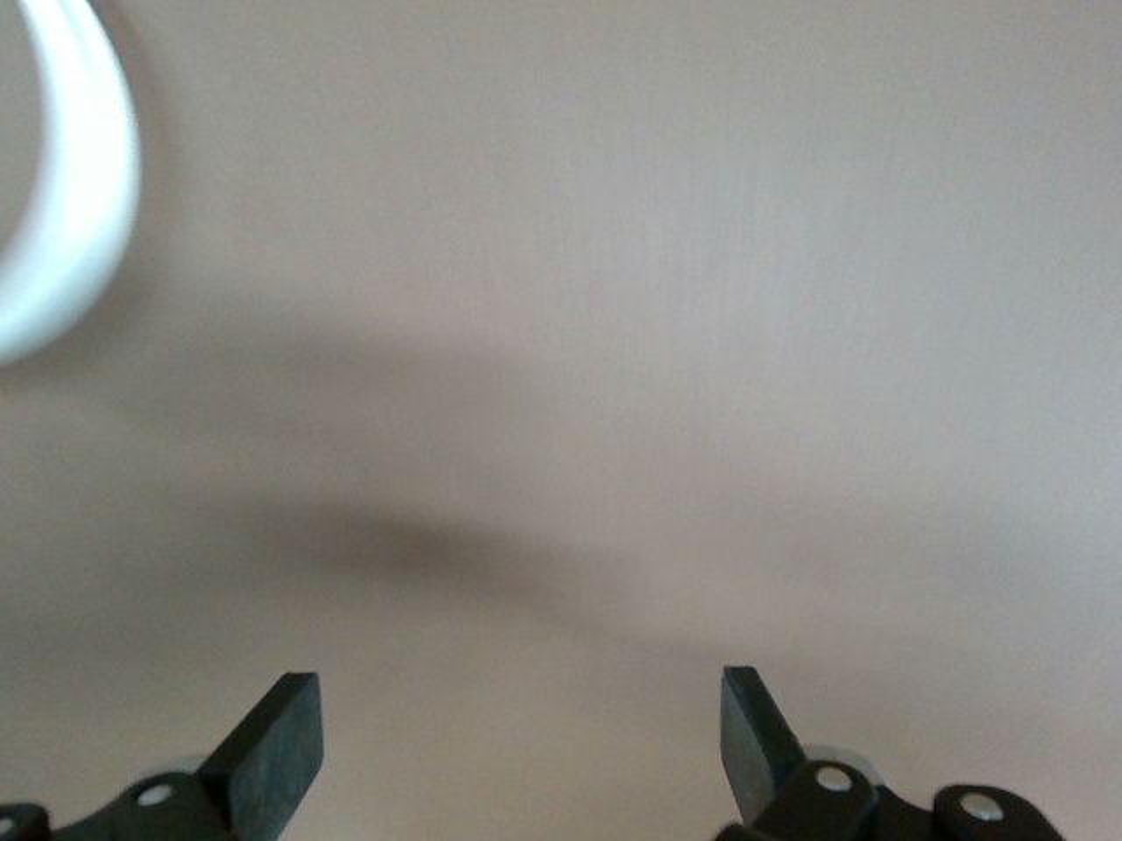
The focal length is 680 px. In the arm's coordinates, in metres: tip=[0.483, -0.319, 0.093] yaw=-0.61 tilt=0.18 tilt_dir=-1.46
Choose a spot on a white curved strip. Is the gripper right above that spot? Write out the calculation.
White curved strip: at (63, 253)
Going straight down, the gripper lands at: (507, 534)
Error right in the picture ~ -0.132 m
Error up in the picture ~ 0.107 m
Picture right, in the arm's axes = (cos(yaw), sin(yaw)) = (cos(-0.61), sin(-0.61)) = (0.820, -0.573)
Picture up, in the arm's axes = (-sin(yaw), cos(yaw)) = (0.573, 0.820)
Move = error right * picture right + error up * picture up = -0.132 * (0.820, -0.573) + 0.107 * (0.573, 0.820) = (-0.047, 0.163) m
Goal = tip + move = (0.483, -0.319) + (-0.047, 0.163) = (0.436, -0.156) m
Length of the move = sqrt((-0.047)**2 + 0.163**2) = 0.170 m
Lined up (within 0.02 m)? 0.170 >= 0.02, so no
